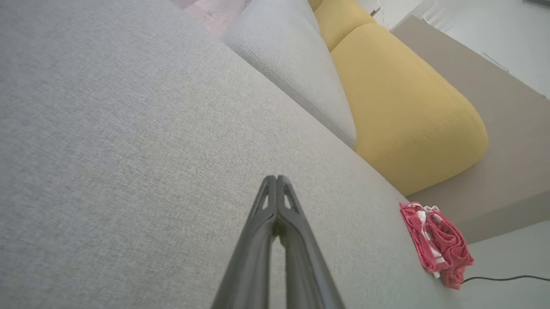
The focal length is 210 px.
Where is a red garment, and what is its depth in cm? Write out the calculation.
Position in the image: (438, 238)
Edges: (423, 207), (459, 288)
Span in pixels = sqrt((459 - 423)**2 + (288 - 207)**2) = 89 px
Physical span ~ 19.7 cm
Distance from the camera = focal length * physical span / span in pixels = 210 * 19.7 / 89 = 46.5 cm
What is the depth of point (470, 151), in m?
0.68
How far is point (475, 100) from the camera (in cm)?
87.3
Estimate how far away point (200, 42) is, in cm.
33.2
